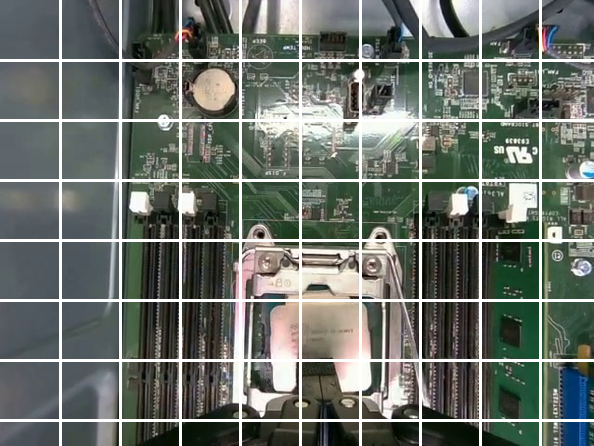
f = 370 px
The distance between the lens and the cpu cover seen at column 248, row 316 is seventeen centimetres.
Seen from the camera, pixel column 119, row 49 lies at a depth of fifteen centimetres.
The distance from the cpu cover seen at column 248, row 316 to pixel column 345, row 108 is eleven centimetres.
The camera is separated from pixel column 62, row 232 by thirteen centimetres.
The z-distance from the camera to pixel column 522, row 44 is seventeen centimetres.
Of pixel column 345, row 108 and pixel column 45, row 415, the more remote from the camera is pixel column 345, row 108.
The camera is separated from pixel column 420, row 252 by seventeen centimetres.
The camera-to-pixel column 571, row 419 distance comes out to sixteen centimetres.
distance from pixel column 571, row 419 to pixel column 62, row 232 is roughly twenty-two centimetres
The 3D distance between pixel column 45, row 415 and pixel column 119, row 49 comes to fourteen centimetres.
